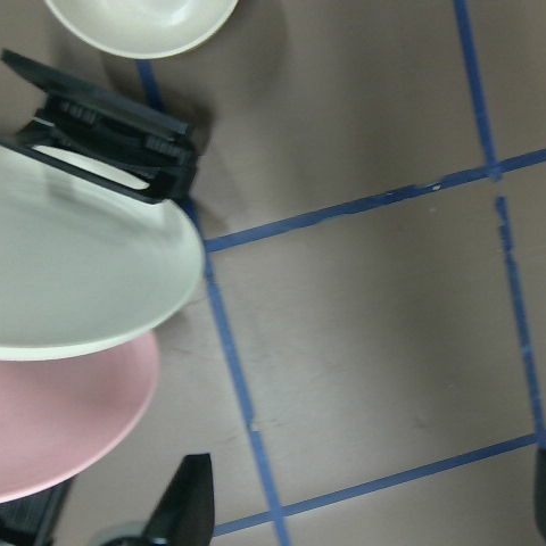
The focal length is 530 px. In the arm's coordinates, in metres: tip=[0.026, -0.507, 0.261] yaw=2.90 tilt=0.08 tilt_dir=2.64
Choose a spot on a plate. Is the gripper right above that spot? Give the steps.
Plate: at (43, 420)
Going straight down, the gripper lands at: (319, 301)
Gap right in the picture ≈ -0.175 m
Gap up in the picture ≈ -0.048 m
Picture right, in the arm's axes = (cos(yaw), sin(yaw)) = (cos(2.90), sin(2.90)) = (-0.971, 0.239)
Picture up, in the arm's axes = (-sin(yaw), cos(yaw)) = (-0.239, -0.971)
Move = gap right · picture right + gap up · picture up = -0.175 · (-0.971, 0.239) + (-0.048) · (-0.239, -0.971) = (0.181, 0.005) m
Target = tip + move = (0.026, -0.507) + (0.181, 0.005) = (0.207, -0.502) m
Length of the move = √(0.181² + 0.005²) = 0.181 m
Lined up (within 0.02 m)? 0.181 ≥ 0.02, so no
